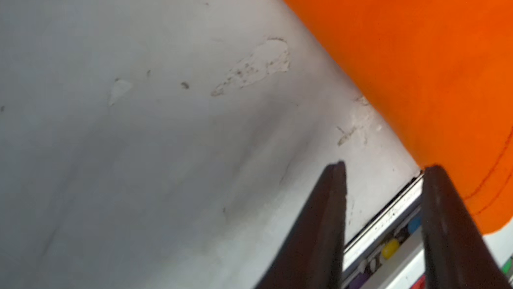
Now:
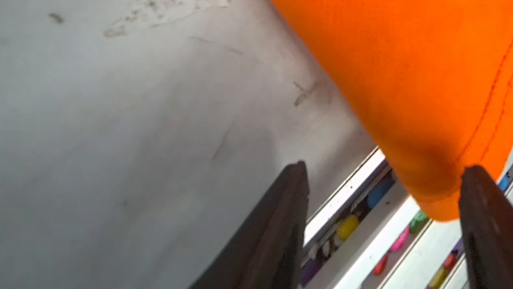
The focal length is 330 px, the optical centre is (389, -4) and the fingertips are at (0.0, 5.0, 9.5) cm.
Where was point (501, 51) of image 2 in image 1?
out of view
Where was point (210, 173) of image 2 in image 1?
[278, 193]
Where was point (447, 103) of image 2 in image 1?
[470, 135]
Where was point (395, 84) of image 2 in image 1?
[424, 120]
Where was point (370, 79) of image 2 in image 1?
[405, 117]
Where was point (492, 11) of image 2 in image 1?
out of view
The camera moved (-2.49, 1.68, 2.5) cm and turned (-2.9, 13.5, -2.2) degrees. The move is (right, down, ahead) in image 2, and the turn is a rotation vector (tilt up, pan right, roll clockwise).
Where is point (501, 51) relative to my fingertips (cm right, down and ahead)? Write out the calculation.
Match in image 1: out of view, so can't triangulate
Estimated depth ≈ 12.7 cm
Right of the camera = (x - centre x) * depth / focal length = (501 - 389) * 12.7 / 330 = 4.3 cm
Down from the camera = (y - centre y) * depth / focal length = (51 - (-4)) * 12.7 / 330 = 2.1 cm
Offset = (right, down, depth) - fingertips = (4.3, 2.1, 12.7) - (0.0, 5.0, 9.5) = (4.3, -2.9, 3.2) cm
Would closing now pinch that exact spot? no
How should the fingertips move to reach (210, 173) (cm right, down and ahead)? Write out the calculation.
Match in image 1: (278, 193)
Lens distortion: small
Corrected for the turn = (278, 193) rotated by (2.9, -13.5, 2.2) degrees = (179, 186)
Shift in x = 179 - 210 = -31 px
Pixels from centre = 179 - 389 = -210 px
Depth = (focal length * move right - pixels from centre * move ahead) / shift = (330 * (-2.49) - (-210) * 2.5) / (-31) = (-821.7 - (-525)) / (-31) = -296.7 / (-31) = 9.6 cm
Right of the camera ≈ -5.2 cm
Down from the camera ≈ 4.8 cm
Offset = (right, down, depth) - fingertips = (-5.2, 4.8, 9.6) - (0.0, 5.0, 9.5) = (-5.2, -0.2, 0.1) cm
Would closing now pinch that exact spot? no
